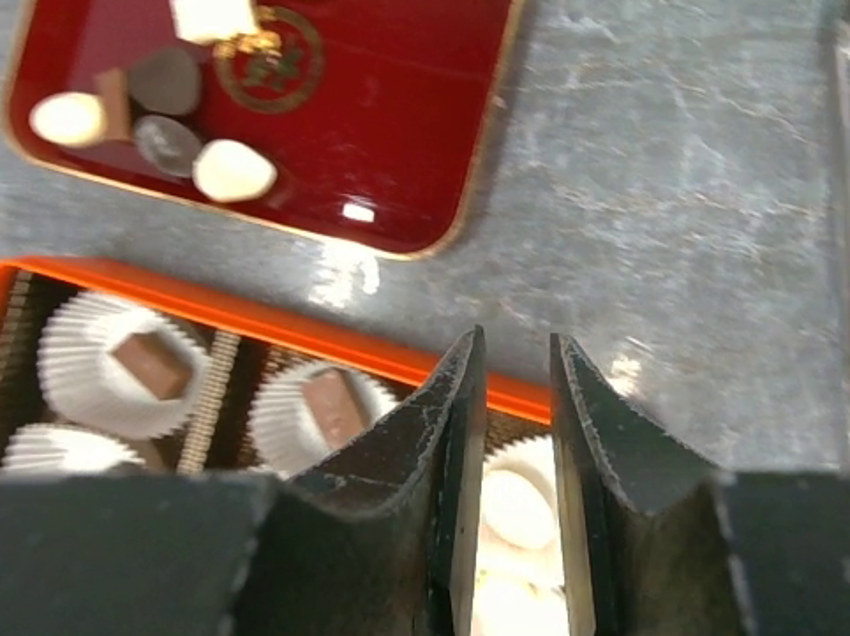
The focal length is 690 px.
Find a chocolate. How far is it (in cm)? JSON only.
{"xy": [143, 353], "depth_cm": 33.2}
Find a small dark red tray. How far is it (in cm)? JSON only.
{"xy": [417, 13], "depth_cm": 35.0}
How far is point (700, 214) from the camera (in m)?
0.345
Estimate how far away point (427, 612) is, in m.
0.086
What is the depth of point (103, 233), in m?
0.356
